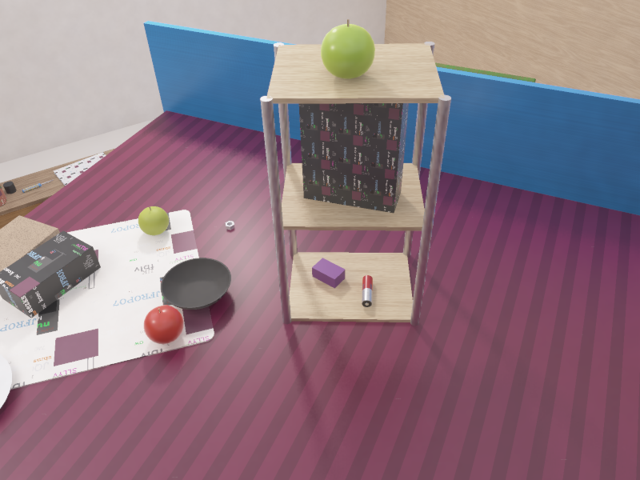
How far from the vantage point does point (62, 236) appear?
120.4 cm

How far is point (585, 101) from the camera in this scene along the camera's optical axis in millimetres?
1207

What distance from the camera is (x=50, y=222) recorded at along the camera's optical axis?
1.346 meters

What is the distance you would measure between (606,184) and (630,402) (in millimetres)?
560

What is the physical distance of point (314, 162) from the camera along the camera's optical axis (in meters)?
0.935

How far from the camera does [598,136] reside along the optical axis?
1.241 metres

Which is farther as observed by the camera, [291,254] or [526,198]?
[526,198]

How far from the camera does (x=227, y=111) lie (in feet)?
5.424

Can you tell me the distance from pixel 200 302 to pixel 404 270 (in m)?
0.428

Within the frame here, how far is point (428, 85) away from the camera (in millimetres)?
802

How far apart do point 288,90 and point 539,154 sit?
77.2cm

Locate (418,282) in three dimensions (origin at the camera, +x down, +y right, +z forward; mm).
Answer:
(75, 176, 1001)

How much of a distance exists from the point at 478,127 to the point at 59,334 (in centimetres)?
103.0

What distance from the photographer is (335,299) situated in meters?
1.123

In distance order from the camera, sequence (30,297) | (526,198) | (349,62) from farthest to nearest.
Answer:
(526,198), (30,297), (349,62)

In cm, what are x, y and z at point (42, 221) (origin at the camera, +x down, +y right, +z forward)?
(-4.5, -67.0, 134.9)

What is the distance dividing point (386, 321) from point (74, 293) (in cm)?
64.4

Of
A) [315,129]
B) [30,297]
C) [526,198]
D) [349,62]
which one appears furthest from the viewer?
[526,198]

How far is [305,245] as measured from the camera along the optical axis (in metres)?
1.261

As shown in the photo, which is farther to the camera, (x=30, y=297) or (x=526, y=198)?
(x=526, y=198)

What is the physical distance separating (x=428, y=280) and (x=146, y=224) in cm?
63.3

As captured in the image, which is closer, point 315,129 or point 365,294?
point 315,129

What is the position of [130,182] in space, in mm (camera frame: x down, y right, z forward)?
(-150, -496, 1462)
